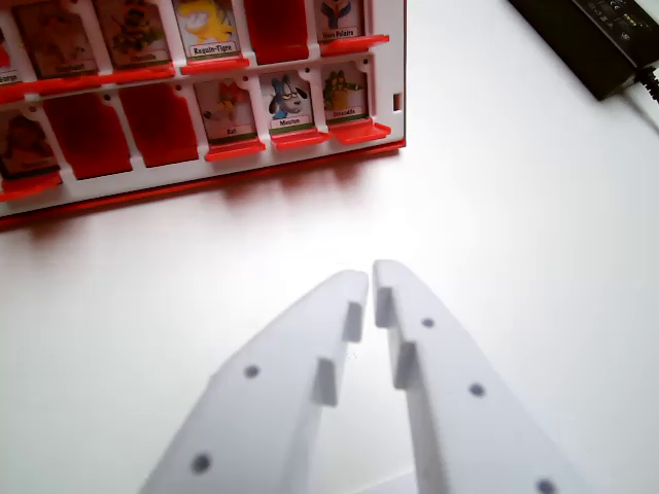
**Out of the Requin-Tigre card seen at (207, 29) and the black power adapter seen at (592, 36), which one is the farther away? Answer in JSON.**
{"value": "black power adapter"}

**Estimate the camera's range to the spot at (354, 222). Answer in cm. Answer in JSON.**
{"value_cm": 19.9}

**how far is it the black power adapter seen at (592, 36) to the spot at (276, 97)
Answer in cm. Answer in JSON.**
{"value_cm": 22.3}

